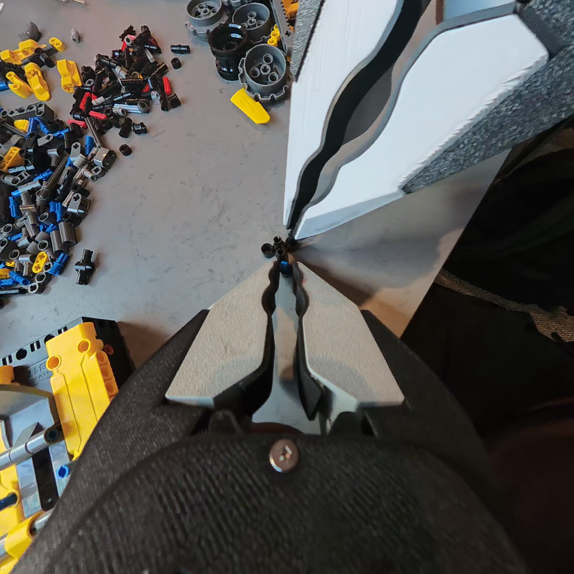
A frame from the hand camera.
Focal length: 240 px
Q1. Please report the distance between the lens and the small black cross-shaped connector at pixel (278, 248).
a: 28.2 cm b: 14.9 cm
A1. b

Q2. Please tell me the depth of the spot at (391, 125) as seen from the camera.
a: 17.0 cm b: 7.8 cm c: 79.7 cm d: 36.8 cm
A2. b

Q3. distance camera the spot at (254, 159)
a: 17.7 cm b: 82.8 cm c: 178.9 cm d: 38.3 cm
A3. a

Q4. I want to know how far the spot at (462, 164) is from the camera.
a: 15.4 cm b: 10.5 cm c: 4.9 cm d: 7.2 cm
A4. d

